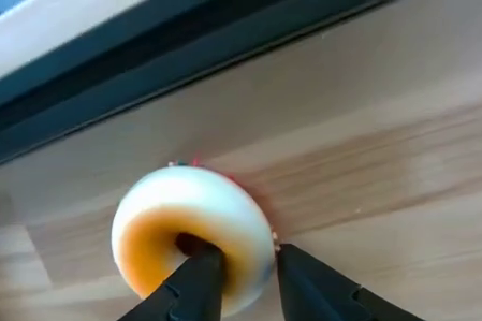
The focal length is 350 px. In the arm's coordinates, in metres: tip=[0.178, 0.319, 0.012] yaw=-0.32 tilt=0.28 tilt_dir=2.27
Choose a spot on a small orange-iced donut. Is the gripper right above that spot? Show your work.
Small orange-iced donut: at (217, 216)
Spot straight below the gripper: (254, 256)
Error right in the image ≈ -0.011 m
Error up in the image ≈ 0.013 m
Image right, in the arm's axes = (cos(yaw), sin(yaw)) = (cos(-0.32), sin(-0.32)) = (0.949, -0.315)
Image up, in the arm's axes = (-sin(yaw), cos(yaw)) = (0.315, 0.949)
Move = error right × image right + error up × image up = -0.011 × (0.949, -0.315) + 0.013 × (0.315, 0.949) = (-0.006, 0.016) m
Goal = tip + move = (0.178, 0.319) + (-0.006, 0.016) = (0.172, 0.335) m
Distance to move = √((-0.006)² + 0.016²) = 0.017 m
Lined up (within 0.02 m)? 0.017 < 0.02, so yes
